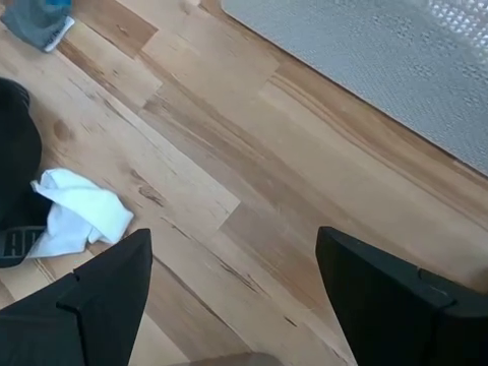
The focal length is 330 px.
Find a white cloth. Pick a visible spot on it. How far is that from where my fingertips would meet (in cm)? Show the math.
Where the fingertips would meet: at (241, 240), depth ~ 10.9 cm
White cloth: at (90, 218), depth ~ 30.7 cm
Ahead = object depth - fingertip depth = 30.7 - 10.9 = 19.8 cm
Right of the fingertips ~ -12.1 cm
Down from the fingertips ~ 1.3 cm
Straight-line distance = sqrt(ahead**2 + right**2 + down**2) = sqrt(19.8**2 + (-12.1)**2 + 1.3**2) = 23.2 cm
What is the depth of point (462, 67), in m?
0.179
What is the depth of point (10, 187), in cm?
31.1
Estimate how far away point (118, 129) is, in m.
0.348
